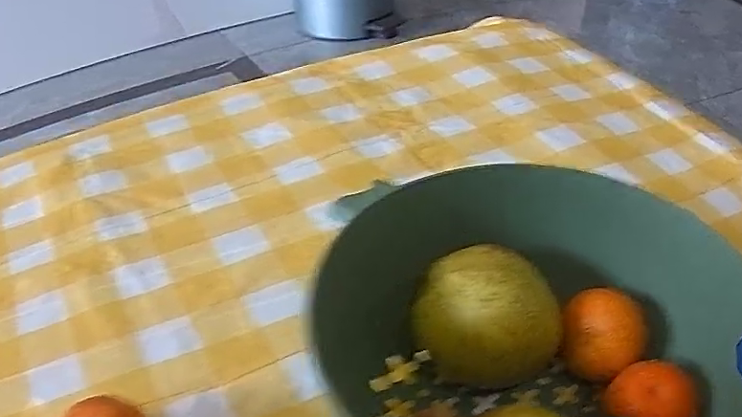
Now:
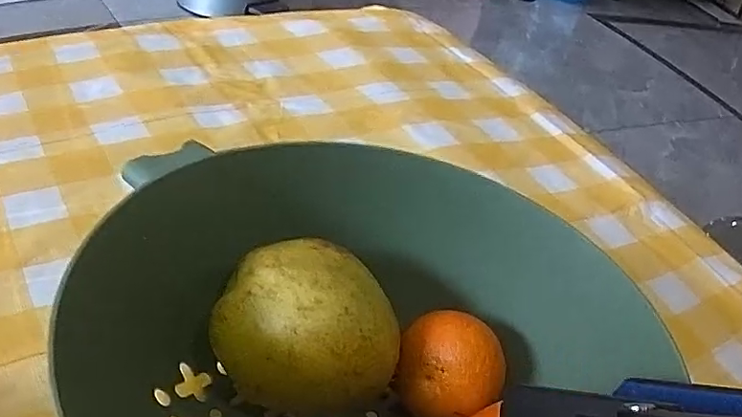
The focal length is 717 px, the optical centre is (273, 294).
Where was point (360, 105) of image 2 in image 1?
[496, 119]
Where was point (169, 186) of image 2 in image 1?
[365, 220]
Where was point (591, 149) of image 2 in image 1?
[701, 128]
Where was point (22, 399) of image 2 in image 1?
[264, 400]
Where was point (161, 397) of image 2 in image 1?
[375, 385]
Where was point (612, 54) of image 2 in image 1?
[716, 16]
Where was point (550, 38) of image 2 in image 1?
[655, 10]
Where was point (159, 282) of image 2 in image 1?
[370, 294]
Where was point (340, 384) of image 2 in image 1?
[518, 356]
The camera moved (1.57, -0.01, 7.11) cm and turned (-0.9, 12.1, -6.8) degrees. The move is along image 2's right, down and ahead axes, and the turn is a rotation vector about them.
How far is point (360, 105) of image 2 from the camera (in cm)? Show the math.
Match in image 1: (496, 119)
Lens distortion: too large to triangulate
Depth by eye ≈ 46.4 cm
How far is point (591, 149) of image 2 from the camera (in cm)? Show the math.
Match in image 1: (701, 128)
Lens distortion: too large to triangulate
Depth by eye ≈ 47.7 cm
